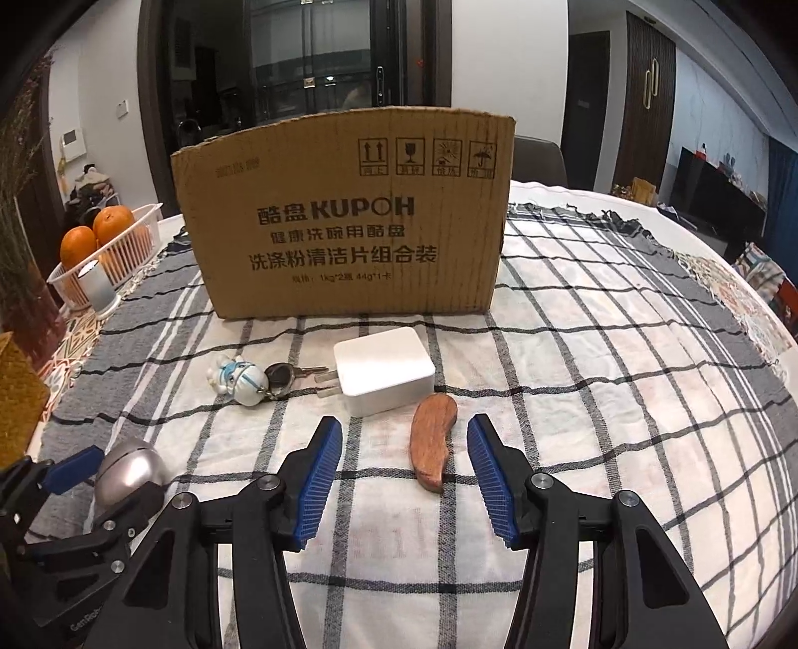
Question: Along a one-metre shelf, which could you line up more of, end to end: the cardboard box seen at (x=372, y=210) or the white charger plug?
Answer: The white charger plug.

Question: Want the grey-and-white checked cloth seen at (x=602, y=363) farther from the image centre? Push it from which side, left or right?
Answer: Left.

